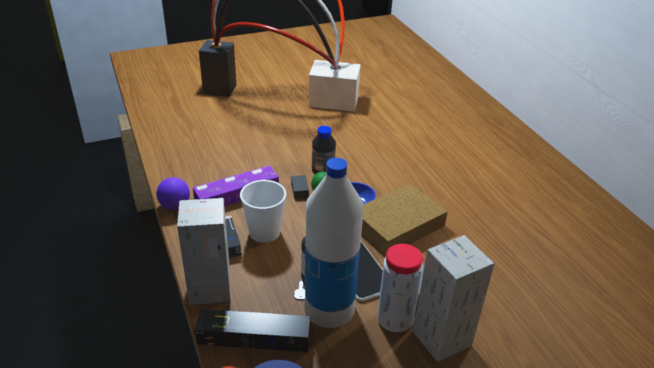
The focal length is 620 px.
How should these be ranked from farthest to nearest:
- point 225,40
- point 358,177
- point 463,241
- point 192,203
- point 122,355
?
point 122,355 > point 225,40 > point 358,177 > point 192,203 > point 463,241

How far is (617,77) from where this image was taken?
1289 millimetres

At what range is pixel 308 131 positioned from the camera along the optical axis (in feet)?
5.05

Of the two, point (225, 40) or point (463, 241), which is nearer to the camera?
point (463, 241)

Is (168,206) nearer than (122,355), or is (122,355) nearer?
(168,206)

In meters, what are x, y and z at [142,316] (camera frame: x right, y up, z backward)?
(-0.650, -0.467, -2.198)

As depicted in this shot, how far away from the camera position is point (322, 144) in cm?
134.8

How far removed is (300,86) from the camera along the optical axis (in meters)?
1.72

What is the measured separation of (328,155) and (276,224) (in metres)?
0.24

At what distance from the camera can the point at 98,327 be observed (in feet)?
7.07

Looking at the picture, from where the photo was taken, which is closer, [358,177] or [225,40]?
[358,177]

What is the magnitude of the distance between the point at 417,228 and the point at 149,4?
2.02 metres

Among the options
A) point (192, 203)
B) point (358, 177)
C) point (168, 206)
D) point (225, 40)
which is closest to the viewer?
point (192, 203)

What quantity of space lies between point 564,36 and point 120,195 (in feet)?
6.53

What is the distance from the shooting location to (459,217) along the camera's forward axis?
1297 millimetres

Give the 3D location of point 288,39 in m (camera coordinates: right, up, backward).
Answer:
(-0.120, 0.452, -1.954)

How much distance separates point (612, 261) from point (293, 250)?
2.030 feet

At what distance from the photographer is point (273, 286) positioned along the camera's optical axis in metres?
1.13

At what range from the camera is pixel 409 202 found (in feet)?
4.16

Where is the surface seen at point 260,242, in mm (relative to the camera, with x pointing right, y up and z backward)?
(-130, -113, -1217)

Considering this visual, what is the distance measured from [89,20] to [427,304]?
227.4 centimetres

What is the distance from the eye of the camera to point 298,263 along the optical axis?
1.18 m

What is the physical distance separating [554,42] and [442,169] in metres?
0.39
